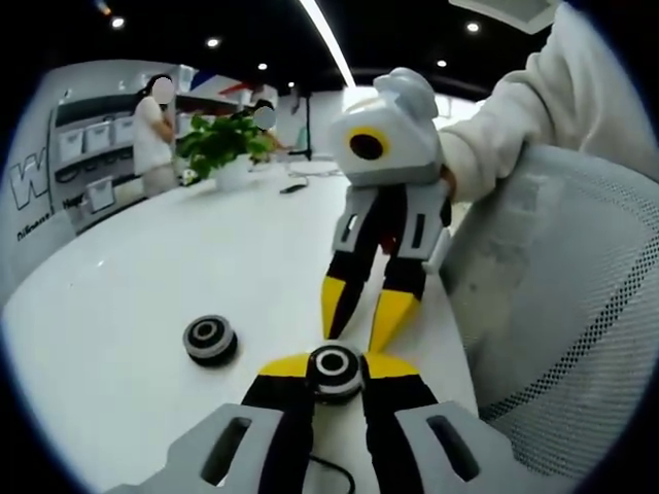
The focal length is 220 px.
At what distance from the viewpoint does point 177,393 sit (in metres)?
0.098

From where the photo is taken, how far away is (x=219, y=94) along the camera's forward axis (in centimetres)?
261.2

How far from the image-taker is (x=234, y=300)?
0.196m

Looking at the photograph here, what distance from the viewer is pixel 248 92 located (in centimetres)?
264.0

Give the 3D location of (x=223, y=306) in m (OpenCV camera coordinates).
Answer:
(-0.107, 0.051, 0.187)

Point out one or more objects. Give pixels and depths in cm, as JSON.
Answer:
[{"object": "held wheel", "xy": [336, 369], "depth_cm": 11.6}]

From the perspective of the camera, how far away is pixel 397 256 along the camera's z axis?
5.37 inches

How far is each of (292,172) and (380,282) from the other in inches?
38.46

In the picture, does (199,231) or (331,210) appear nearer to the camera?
(199,231)

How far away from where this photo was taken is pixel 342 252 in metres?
0.167

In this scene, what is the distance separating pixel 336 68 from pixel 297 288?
16.604ft

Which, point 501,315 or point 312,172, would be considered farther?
point 312,172

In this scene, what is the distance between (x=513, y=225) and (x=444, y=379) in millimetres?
167

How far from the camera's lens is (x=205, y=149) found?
59.2 centimetres

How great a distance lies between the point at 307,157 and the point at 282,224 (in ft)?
6.126

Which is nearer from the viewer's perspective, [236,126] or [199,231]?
[199,231]

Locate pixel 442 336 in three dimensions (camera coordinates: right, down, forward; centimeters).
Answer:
(8.9, 6.9, 15.7)

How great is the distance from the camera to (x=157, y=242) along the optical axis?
319 millimetres
